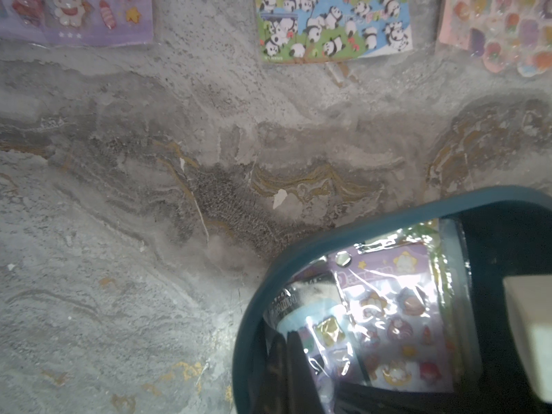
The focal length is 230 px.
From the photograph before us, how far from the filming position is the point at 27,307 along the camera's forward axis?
5.49 inches

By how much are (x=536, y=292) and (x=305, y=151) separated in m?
0.12

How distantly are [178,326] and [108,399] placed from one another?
0.06m

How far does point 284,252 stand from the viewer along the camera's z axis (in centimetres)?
14.8

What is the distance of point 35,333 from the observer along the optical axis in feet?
0.46

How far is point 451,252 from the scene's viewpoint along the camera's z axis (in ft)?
0.43

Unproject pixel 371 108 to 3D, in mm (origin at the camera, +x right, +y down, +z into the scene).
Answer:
(62, -59, 148)

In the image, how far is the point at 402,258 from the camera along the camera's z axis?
13.0 centimetres

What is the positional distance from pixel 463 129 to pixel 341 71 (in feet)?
0.30

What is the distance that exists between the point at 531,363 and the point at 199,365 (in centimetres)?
16.1

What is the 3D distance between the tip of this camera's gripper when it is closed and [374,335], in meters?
0.07

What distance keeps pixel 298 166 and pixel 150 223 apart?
9.5 centimetres

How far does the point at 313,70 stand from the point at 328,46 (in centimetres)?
1.6

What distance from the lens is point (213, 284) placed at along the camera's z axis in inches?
5.77

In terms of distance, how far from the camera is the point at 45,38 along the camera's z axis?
13.2 cm

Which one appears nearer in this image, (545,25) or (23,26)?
(23,26)

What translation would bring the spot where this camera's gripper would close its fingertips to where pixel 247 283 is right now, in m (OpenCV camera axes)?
(-0.023, -0.007, 0.054)

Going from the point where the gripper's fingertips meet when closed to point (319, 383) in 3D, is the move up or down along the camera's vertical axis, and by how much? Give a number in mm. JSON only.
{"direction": "down", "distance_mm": 43}

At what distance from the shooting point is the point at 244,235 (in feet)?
0.48

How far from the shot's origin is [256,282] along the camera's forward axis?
0.15 meters

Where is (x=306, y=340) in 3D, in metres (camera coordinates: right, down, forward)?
(0.017, 0.069, 0.126)

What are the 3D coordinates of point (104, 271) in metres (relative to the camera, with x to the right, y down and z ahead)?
(-0.101, 0.036, 0.142)

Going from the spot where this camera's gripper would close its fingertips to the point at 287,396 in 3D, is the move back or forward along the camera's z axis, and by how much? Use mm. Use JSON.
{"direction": "back", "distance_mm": 32}
